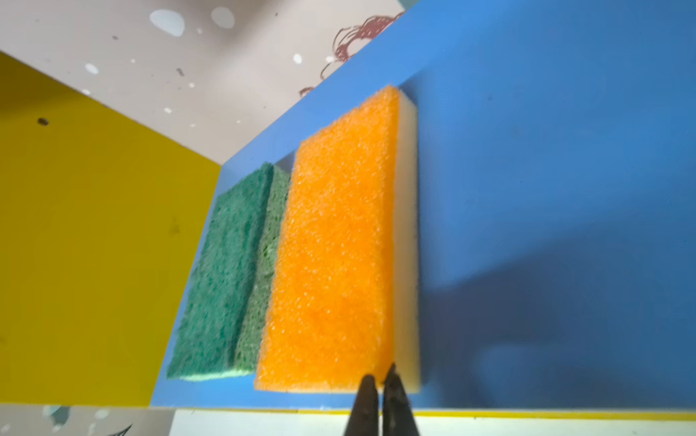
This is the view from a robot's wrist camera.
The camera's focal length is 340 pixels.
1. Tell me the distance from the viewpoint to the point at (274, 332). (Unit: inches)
5.9 inches
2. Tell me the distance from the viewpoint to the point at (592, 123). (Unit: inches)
3.8 inches
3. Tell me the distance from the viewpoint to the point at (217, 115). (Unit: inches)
18.8 inches
